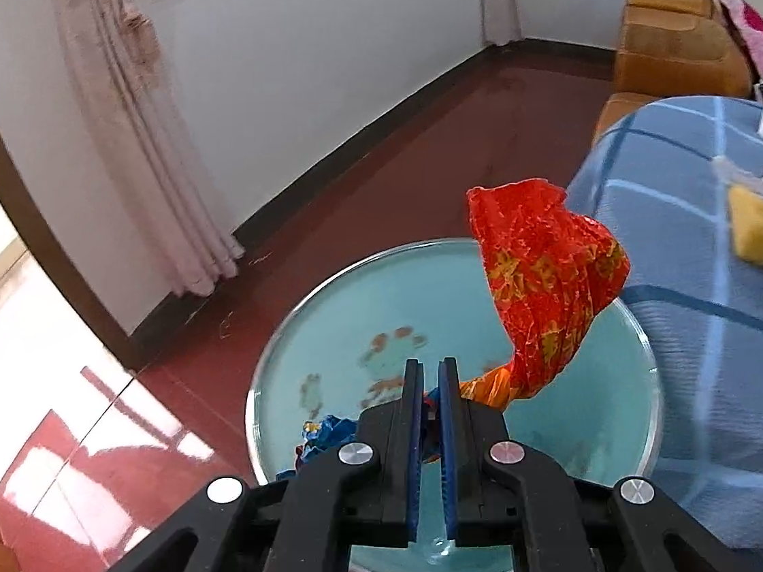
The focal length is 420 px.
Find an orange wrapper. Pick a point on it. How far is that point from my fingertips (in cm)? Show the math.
Where the fingertips would meet: pixel (427, 378), depth ≈ 13.1 cm
Orange wrapper: pixel (555, 267), depth ≈ 12.4 cm
Forward = object depth − fingertip depth = 12.4 − 13.1 = -0.7 cm
Right of the fingertips ≈ 3.9 cm
Down from the fingertips ≈ -3.5 cm
Straight-line distance = √(forward² + right² + down²) = √((-0.7)² + 3.9² + (-3.5)²) = 5.3 cm
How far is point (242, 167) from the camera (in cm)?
114.4
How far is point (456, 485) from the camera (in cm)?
7.0
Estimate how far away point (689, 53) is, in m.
0.898
